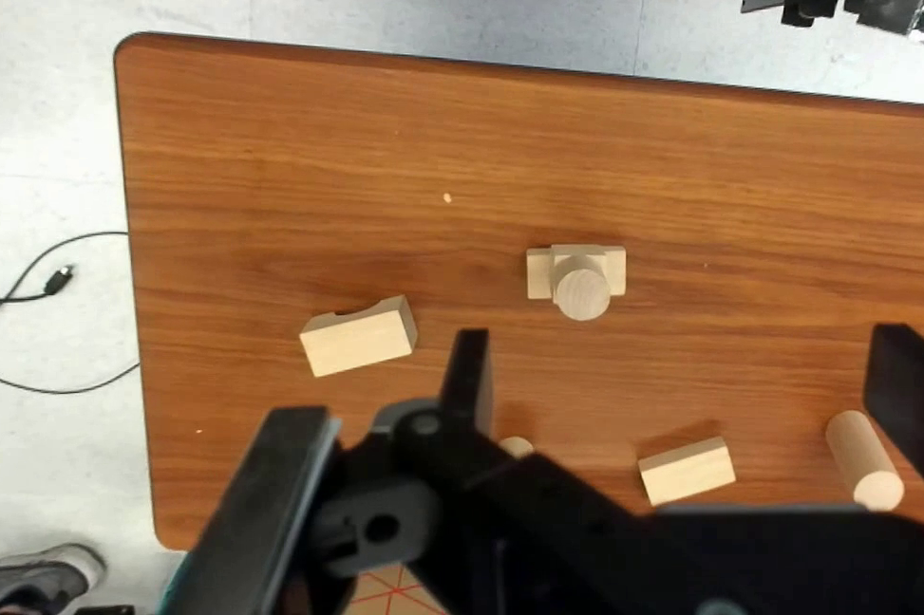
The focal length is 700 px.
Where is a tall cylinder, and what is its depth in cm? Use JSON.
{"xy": [861, 458], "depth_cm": 50.0}
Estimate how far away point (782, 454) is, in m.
0.530
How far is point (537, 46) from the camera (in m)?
1.135
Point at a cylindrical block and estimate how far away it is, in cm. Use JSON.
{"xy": [582, 293], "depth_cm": 39.1}
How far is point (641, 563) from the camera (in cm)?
7.5
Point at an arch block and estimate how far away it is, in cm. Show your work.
Position in the image: (359, 337)
Endpoints: (304, 350), (414, 323)
Size in the image = sqrt((414 - 304)^2 + (350 - 323)^2) = 113 px
Actual size ≈ 6.7 cm
Distance from the camera = focal length * actual size / size in the image = 700 * 6.7 / 113 = 41.5 cm
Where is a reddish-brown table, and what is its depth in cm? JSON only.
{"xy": [764, 196], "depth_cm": 45.1}
